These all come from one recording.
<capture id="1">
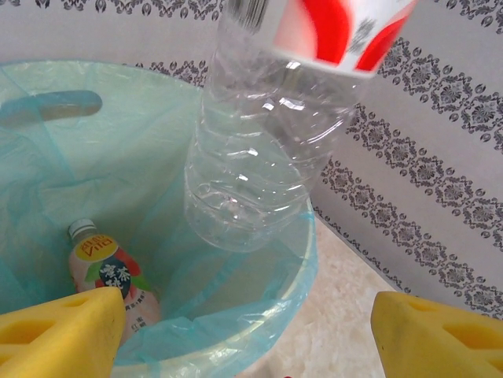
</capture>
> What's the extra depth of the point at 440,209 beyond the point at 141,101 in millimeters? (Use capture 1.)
287
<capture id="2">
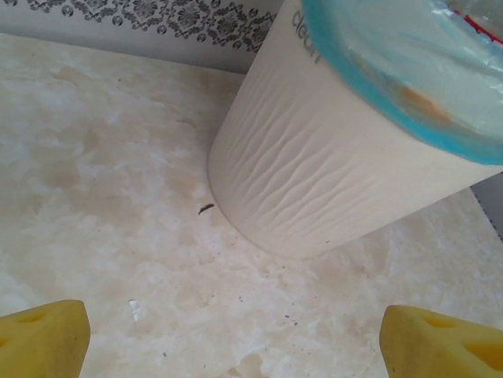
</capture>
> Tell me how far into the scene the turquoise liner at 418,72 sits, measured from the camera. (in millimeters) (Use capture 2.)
202
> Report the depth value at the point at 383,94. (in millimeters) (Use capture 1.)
598
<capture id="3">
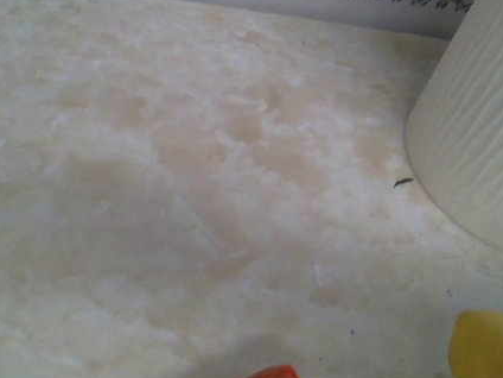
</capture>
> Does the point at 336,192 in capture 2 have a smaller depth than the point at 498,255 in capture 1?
yes
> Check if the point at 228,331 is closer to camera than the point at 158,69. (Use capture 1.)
yes
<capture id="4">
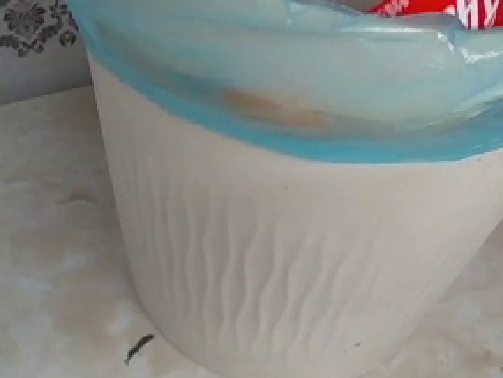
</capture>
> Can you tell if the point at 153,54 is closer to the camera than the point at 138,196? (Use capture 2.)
no
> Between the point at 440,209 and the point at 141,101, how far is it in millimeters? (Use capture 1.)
576
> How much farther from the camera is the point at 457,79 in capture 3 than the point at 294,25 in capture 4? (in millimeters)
204
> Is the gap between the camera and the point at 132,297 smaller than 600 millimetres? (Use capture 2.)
yes
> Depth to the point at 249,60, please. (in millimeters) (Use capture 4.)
207
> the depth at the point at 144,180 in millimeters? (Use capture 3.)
407
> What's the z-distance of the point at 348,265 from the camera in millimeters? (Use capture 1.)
636
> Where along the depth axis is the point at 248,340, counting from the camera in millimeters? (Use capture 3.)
350
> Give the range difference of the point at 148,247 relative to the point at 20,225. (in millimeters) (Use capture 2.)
48
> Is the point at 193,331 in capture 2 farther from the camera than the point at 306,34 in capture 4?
yes
